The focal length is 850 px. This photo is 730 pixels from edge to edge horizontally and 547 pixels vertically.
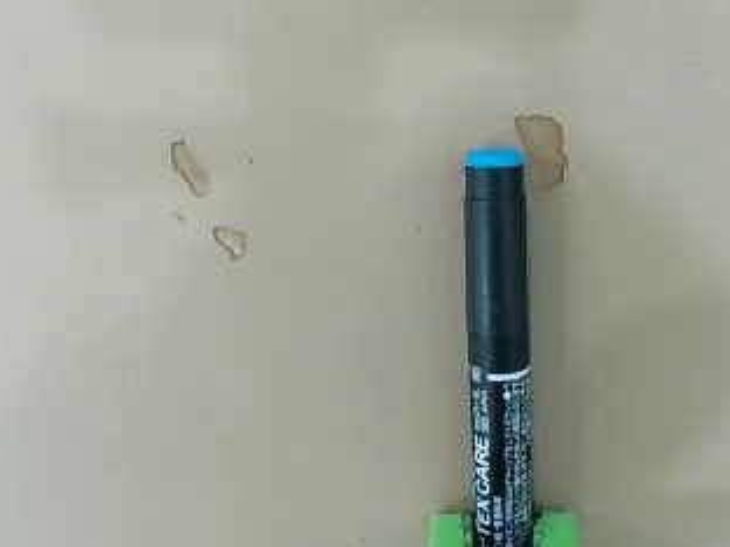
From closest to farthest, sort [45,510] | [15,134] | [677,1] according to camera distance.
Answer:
[677,1] → [15,134] → [45,510]

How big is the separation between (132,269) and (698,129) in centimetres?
9.8

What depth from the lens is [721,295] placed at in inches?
5.20

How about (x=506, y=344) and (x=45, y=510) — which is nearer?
(x=506, y=344)

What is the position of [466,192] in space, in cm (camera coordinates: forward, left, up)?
(12.7, -1.5, 1.2)

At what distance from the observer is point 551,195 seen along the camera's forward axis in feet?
0.433

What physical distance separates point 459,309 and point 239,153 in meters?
0.044

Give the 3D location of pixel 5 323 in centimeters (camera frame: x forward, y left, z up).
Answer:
(15.3, 6.9, -0.8)

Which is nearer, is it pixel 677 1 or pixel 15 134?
pixel 677 1

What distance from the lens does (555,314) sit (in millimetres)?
137

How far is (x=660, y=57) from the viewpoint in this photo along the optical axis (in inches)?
4.85

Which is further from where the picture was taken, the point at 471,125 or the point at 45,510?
the point at 45,510

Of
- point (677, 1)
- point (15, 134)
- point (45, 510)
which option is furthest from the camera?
point (45, 510)

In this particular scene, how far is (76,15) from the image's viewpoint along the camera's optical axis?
0.134m

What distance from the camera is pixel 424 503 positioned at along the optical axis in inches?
5.94

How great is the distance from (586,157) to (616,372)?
0.037 metres

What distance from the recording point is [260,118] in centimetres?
13.5

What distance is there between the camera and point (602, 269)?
134mm

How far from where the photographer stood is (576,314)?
0.448 feet

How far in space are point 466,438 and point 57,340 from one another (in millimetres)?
78

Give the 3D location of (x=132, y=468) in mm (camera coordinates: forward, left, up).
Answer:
(158, 46, -37)
